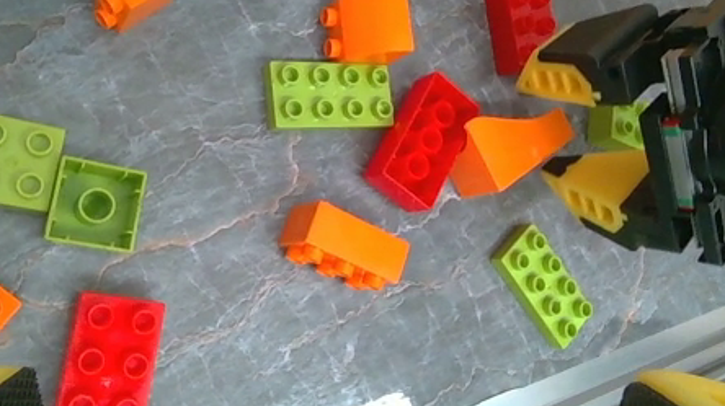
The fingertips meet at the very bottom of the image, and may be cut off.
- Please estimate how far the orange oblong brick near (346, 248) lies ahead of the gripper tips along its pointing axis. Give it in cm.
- Roughly 16.0 centimetres ahead of the tips.
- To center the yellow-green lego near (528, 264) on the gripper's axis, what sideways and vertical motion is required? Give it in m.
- The gripper should go 0.104 metres to the right and 0.125 metres down.
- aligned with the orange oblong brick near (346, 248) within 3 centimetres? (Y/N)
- N
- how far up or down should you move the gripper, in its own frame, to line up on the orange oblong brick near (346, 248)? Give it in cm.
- Go 8.0 centimetres down.
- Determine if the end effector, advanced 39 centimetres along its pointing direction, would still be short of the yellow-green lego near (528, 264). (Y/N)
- N
